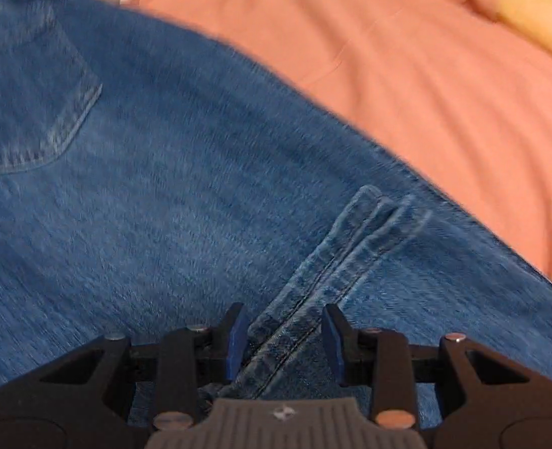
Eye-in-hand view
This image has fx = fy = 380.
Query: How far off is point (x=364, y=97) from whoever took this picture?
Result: Close to 287 mm.
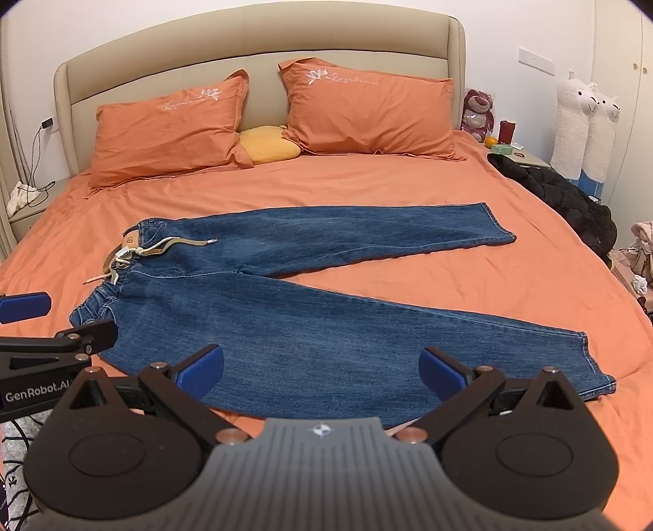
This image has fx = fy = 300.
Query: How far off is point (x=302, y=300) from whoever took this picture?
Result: Close to 464 mm.
